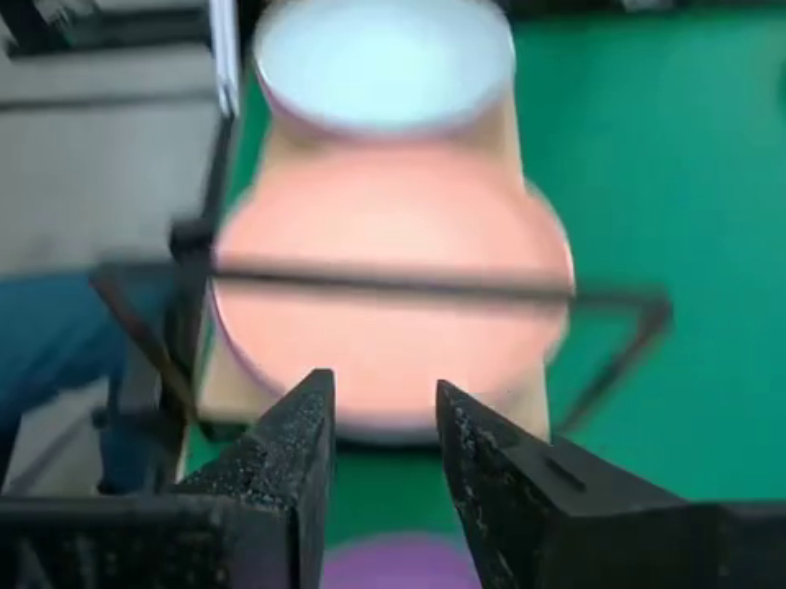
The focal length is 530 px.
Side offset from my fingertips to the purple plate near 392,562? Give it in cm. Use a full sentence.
Measured left/right from the fingertips, the purple plate near 392,562 sits 2.3 cm to the right.

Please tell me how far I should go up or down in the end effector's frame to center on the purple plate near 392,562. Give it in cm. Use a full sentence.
The up/down move of the end effector in its own frame that lines it up with the purple plate near 392,562 is 17.0 cm down.

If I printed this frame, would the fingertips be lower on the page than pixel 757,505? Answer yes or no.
No.

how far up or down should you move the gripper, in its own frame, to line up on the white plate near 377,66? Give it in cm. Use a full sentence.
In the gripper's own frame, the vertical correction needed to align with the white plate near 377,66 is 8.1 cm up.

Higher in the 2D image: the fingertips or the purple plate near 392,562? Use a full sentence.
In the 2D image, the fingertips appear higher than the purple plate near 392,562.

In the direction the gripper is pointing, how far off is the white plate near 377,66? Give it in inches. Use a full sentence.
Ignoring sideways offset, the white plate near 377,66 is ahead of the fingertips along the gripper's axis by 13.5 in.

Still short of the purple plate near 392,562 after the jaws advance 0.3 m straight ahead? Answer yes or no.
no

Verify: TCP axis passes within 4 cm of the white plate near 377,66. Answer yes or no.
no

